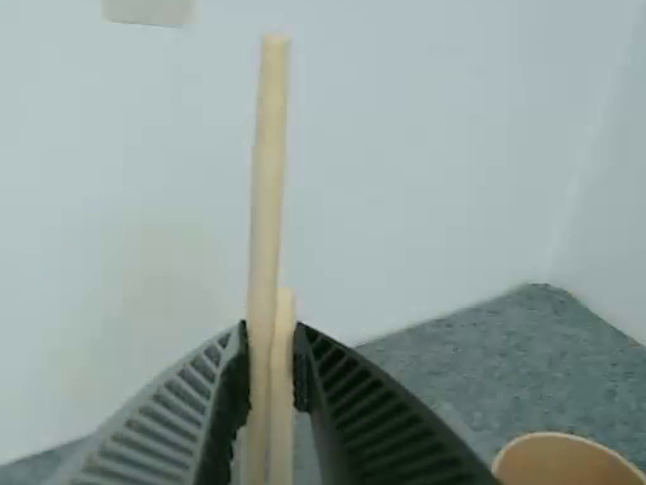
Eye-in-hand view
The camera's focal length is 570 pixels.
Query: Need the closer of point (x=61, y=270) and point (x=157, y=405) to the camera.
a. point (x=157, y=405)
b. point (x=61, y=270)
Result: a
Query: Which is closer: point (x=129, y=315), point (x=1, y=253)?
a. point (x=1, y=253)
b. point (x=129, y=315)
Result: a
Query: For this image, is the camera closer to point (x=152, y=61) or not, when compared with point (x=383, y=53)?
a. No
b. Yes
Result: b
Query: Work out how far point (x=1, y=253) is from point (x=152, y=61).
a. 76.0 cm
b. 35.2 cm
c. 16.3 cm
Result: c
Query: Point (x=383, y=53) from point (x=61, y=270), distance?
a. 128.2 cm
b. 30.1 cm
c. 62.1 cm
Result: b
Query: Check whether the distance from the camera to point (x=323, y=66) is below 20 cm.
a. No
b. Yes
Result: a
